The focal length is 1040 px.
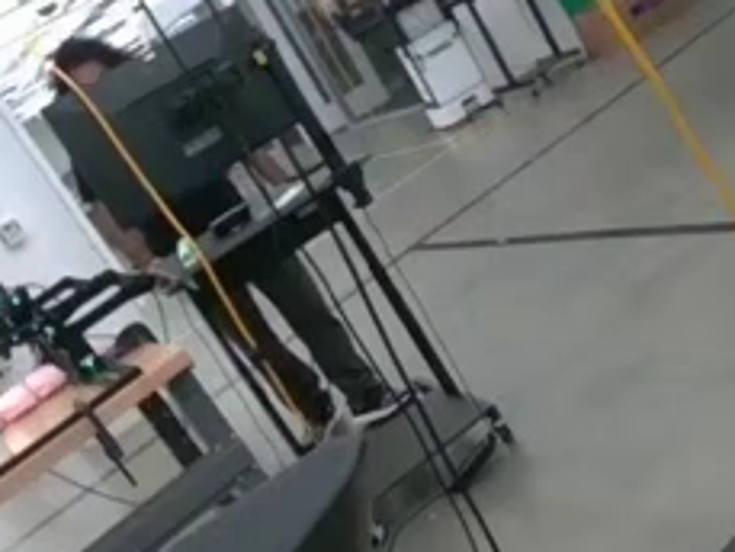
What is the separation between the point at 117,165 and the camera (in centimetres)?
272.6

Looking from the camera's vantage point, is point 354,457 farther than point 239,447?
No

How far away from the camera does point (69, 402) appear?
2679mm

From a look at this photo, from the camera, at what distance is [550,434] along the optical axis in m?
3.035

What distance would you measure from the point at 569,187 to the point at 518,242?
466 mm

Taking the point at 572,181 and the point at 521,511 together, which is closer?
the point at 521,511

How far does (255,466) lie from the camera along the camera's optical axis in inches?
110.23

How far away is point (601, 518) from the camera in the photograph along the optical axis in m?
2.519

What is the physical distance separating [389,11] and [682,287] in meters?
3.003

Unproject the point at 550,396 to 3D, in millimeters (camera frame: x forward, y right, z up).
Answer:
(3269, 590, -385)

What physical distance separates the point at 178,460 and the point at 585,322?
4.811 ft

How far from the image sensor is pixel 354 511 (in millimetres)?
97

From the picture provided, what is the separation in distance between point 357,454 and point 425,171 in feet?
20.842

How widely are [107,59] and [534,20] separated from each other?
4.043m

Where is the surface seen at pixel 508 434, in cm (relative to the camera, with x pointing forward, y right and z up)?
(315.7, 44.0, -48.9)

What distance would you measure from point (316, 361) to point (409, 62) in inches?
133.35

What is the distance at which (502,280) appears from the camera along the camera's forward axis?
4454mm

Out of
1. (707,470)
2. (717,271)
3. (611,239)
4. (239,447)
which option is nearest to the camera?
(707,470)

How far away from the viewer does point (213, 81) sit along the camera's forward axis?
2778 millimetres

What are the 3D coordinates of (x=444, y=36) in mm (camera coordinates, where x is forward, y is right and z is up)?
(6222, 476, 1419)

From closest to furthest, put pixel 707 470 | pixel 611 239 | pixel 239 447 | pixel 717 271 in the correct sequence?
1. pixel 707 470
2. pixel 239 447
3. pixel 717 271
4. pixel 611 239

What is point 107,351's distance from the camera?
2.991 m
